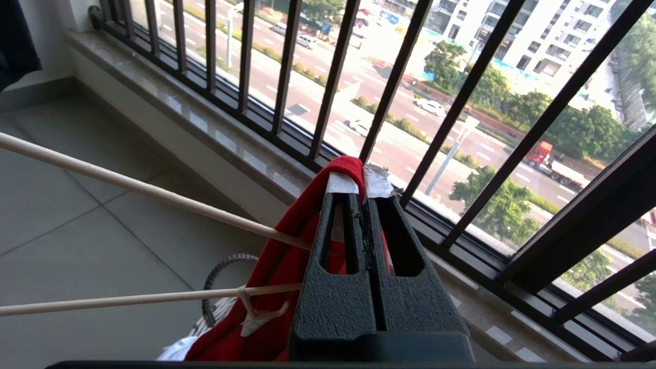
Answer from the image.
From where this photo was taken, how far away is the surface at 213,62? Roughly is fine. 982 millimeters
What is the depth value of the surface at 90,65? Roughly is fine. 1193 millimeters
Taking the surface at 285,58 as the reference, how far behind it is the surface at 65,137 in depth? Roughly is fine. 393 millimeters
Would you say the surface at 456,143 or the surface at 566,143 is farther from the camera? The surface at 456,143
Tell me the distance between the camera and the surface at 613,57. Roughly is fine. 469 millimeters
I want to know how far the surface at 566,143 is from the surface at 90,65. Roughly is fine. 1452 millimeters
